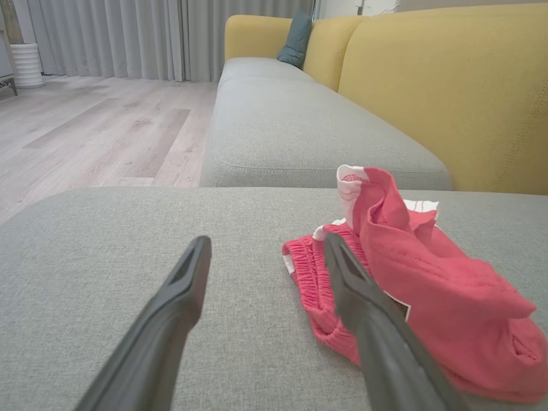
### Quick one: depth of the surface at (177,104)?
2.378 m from the camera.

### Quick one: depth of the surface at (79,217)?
0.323 m from the camera.

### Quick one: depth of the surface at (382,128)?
0.796 m from the camera.

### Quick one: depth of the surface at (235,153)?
0.602 m from the camera.

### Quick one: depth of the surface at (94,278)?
0.238 m from the camera.

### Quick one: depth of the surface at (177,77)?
3.335 m from the camera.

